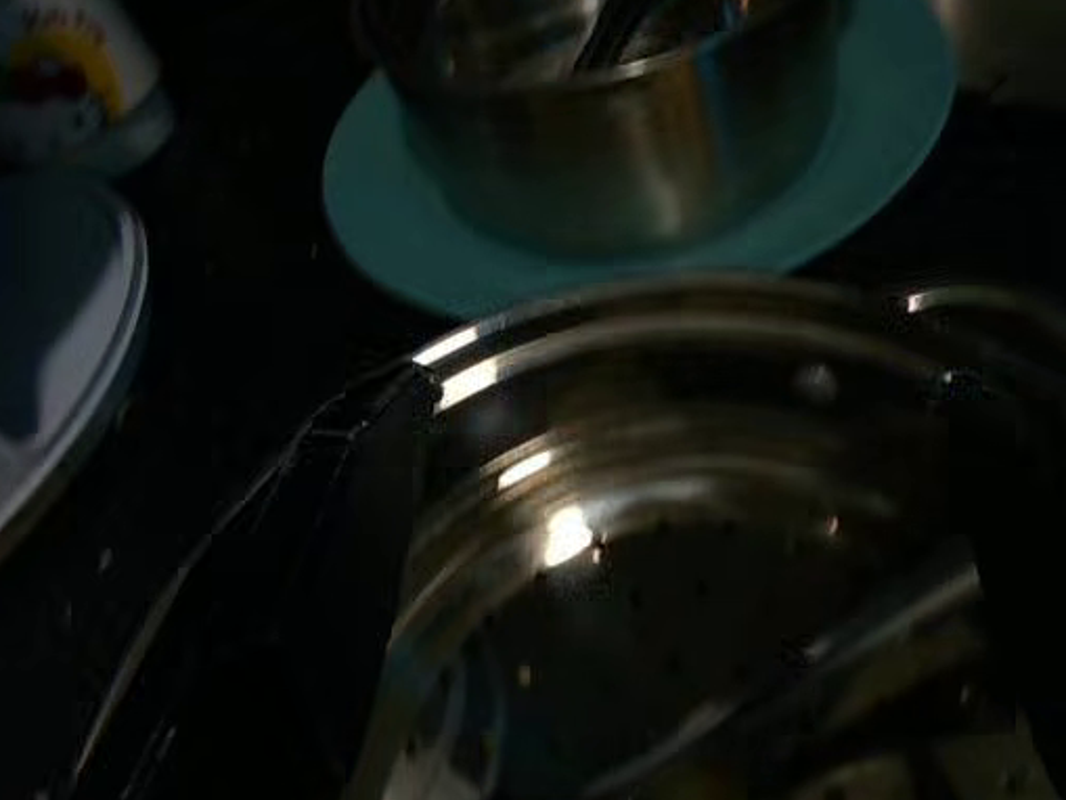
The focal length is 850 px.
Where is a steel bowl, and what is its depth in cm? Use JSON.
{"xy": [652, 151], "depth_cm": 24.2}
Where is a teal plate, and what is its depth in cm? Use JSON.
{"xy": [396, 227], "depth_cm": 28.3}
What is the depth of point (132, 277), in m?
0.296
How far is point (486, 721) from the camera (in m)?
0.178
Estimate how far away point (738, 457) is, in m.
0.191
